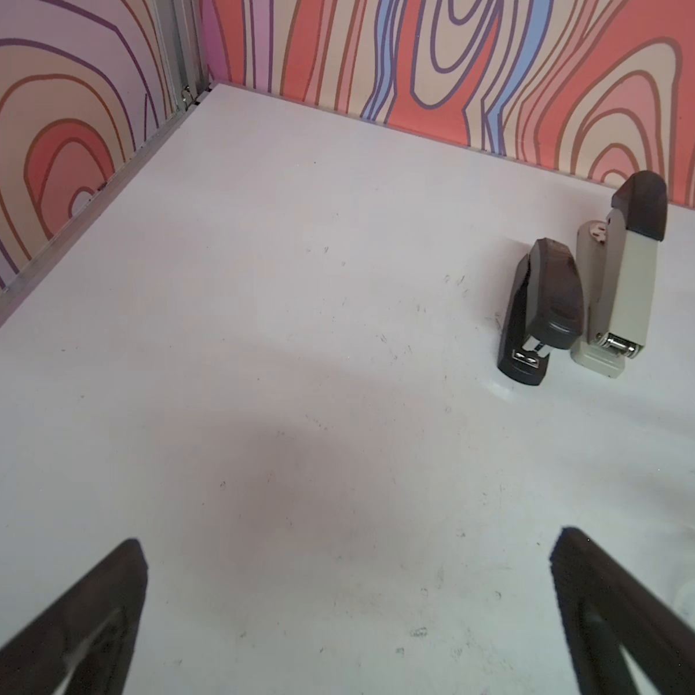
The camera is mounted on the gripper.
Prompt: From the wrist camera view, is the beige stapler at <618, 244> on the gripper's left side? Return a boolean.
Response: False

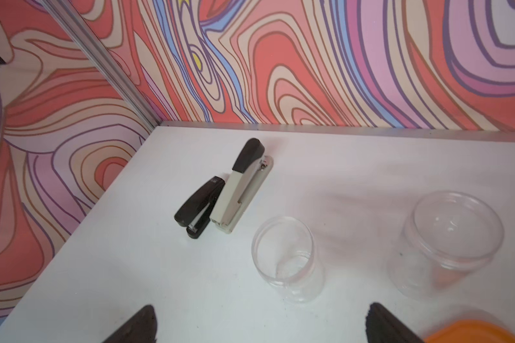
Prompt: From the wrist camera view, is the beige stapler at <253, 165> on the gripper's left side? Return a boolean.
Response: True

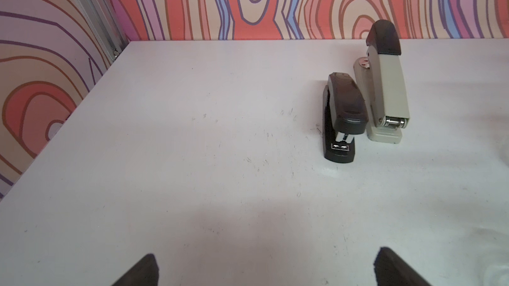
Prompt: From the wrist camera view, is the black stapler at <344, 108> on the gripper's left side? Return a boolean.
Response: False

